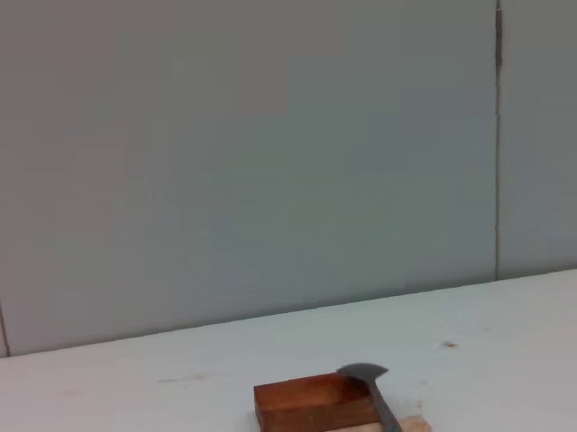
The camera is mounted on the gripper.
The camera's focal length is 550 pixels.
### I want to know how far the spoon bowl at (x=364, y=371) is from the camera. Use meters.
~0.322 m

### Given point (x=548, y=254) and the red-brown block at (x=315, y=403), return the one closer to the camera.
The red-brown block at (x=315, y=403)

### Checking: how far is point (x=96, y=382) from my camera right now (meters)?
~0.355 m

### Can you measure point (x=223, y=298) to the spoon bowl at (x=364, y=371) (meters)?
~0.149 m

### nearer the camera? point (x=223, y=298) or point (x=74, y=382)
Point (x=74, y=382)

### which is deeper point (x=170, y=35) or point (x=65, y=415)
Point (x=170, y=35)

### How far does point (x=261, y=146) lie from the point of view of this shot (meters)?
~0.413 m

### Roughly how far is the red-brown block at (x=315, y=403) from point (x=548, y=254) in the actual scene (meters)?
~0.310 m

